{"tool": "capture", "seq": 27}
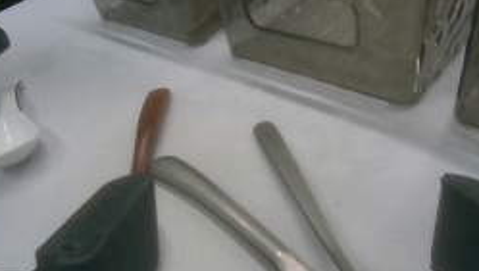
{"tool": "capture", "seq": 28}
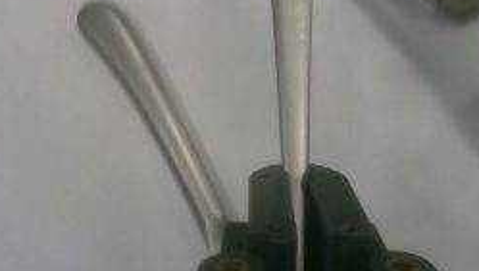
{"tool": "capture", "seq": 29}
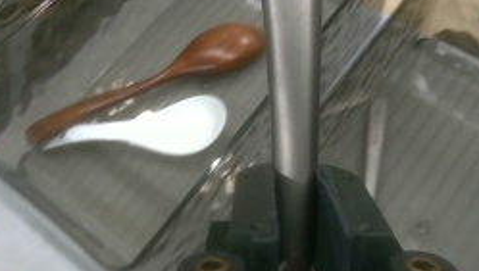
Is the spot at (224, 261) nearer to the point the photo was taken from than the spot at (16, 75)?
Yes.
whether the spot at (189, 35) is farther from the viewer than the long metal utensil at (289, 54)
Yes.
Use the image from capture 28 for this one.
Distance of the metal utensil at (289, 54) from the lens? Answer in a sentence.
The metal utensil at (289, 54) has a depth from the camera of 96 millimetres.
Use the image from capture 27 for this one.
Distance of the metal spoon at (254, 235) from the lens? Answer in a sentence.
Along the camera's viewing axis, the metal spoon at (254, 235) is 197 millimetres out.
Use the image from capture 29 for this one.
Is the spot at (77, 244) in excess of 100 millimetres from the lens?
Yes.
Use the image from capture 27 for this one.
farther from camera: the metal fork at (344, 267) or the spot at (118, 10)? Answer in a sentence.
As for the metal fork at (344, 267) and the spot at (118, 10), the farther away is the spot at (118, 10).
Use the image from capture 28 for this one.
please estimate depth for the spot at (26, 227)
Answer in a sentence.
The spot at (26, 227) appears at a camera distance of 167 millimetres.
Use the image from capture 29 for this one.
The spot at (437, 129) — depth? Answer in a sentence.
The camera is separated from the spot at (437, 129) by 279 millimetres.
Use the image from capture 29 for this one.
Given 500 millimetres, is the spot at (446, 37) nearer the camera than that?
Yes.
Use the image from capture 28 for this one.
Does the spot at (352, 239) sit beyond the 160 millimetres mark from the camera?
No.
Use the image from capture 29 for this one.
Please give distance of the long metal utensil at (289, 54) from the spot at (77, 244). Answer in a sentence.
In the real scene, the long metal utensil at (289, 54) and the spot at (77, 244) are separated by 237 millimetres, point to point.
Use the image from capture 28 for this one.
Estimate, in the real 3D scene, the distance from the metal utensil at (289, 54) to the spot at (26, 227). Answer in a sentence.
Measured in 3D, the distance from the metal utensil at (289, 54) to the spot at (26, 227) is 132 millimetres.
